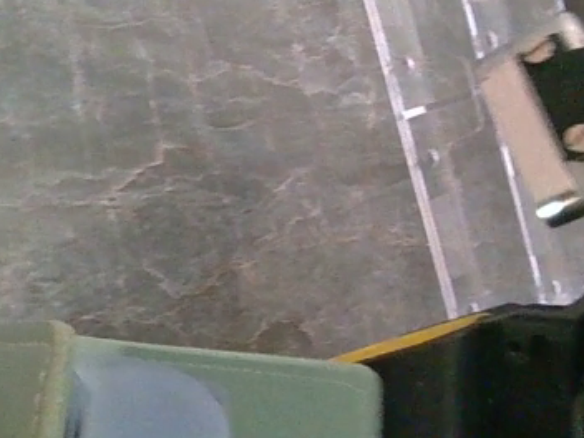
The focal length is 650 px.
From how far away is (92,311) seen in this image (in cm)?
16.3

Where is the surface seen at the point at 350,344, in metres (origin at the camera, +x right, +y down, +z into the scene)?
(0.019, 0.041, 0.216)

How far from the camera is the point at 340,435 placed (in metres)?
0.122

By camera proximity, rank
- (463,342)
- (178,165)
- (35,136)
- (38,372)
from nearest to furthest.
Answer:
1. (38,372)
2. (463,342)
3. (35,136)
4. (178,165)

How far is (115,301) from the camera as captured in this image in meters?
0.167

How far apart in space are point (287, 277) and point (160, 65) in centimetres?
7.4

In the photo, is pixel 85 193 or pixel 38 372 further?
pixel 85 193

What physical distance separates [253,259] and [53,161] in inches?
2.52

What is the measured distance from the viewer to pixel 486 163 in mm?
255

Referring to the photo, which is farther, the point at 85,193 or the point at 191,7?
the point at 191,7

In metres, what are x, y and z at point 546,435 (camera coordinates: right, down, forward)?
(0.049, 0.042, 0.126)

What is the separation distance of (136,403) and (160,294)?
2.50 inches

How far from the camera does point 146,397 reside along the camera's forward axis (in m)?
0.115

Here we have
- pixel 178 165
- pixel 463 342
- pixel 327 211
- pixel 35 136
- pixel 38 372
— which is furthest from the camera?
pixel 327 211

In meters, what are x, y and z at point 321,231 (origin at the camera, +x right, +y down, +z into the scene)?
(0.009, 0.004, 0.214)

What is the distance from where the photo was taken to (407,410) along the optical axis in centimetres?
13.7

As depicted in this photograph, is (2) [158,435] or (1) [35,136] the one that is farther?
(1) [35,136]

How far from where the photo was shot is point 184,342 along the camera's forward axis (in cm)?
17.8

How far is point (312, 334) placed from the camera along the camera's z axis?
0.206 metres

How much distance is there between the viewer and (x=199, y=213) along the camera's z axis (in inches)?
7.33

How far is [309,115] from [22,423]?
0.465 ft

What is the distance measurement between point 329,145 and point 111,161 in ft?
0.257

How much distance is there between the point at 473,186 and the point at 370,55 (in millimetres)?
65
